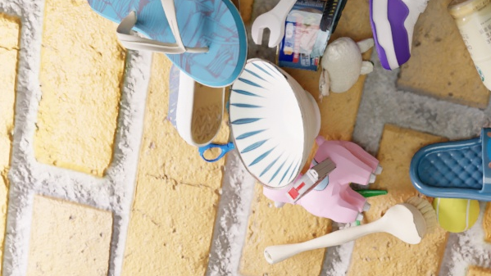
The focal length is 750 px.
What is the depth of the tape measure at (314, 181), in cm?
98.2
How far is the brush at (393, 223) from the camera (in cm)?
107.2
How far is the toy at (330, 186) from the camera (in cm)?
104.6
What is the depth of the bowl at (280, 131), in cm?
101.2
